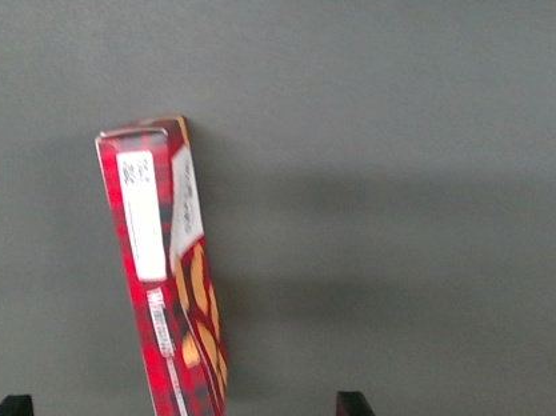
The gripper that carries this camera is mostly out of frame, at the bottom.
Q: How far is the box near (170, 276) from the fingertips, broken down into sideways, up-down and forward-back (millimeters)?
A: 17 left, 1 up, 146 forward
